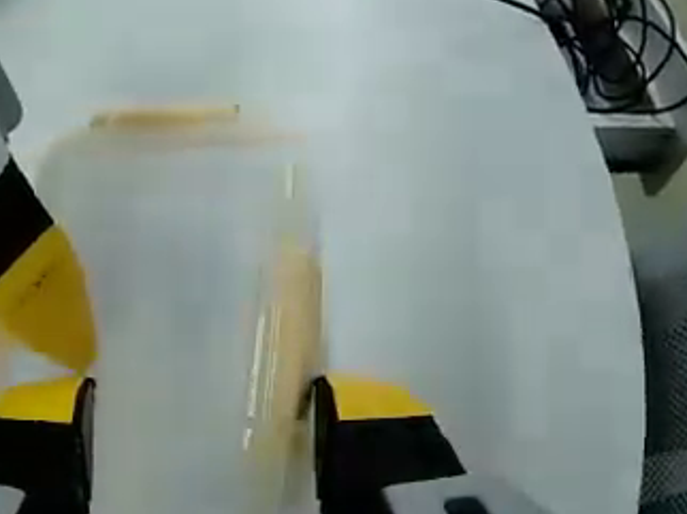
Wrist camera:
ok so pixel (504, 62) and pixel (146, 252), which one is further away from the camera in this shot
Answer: It's pixel (504, 62).
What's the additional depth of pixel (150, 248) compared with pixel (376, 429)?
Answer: 122 mm farther.
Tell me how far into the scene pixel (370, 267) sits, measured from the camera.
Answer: The camera is 212 mm from pixel (370, 267).
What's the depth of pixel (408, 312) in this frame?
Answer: 204 mm.
